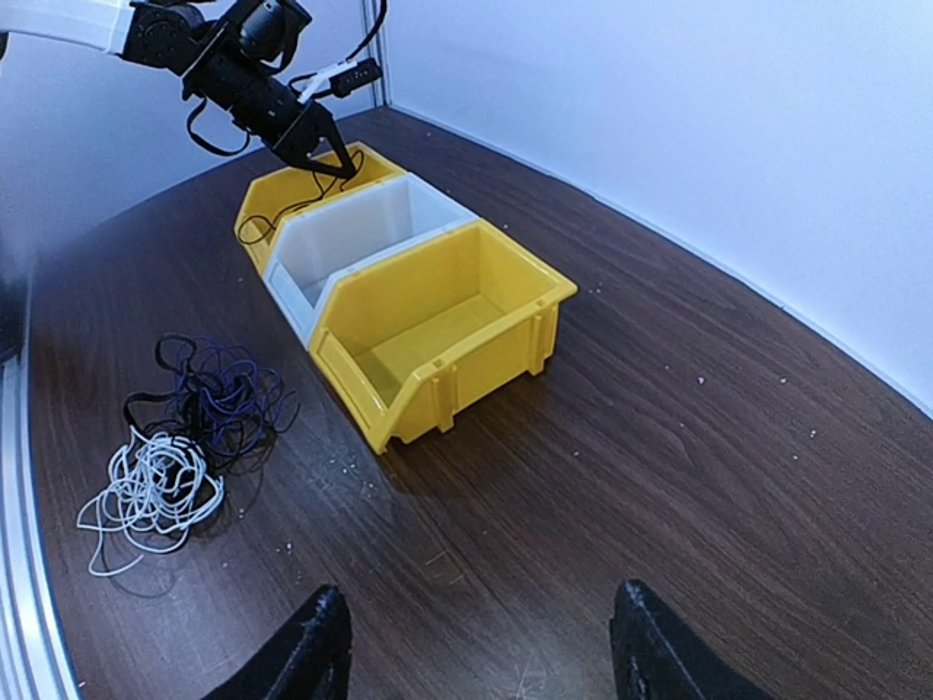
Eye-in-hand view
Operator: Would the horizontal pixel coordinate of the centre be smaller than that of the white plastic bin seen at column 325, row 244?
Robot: no
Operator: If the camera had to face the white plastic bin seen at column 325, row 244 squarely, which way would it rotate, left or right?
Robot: left
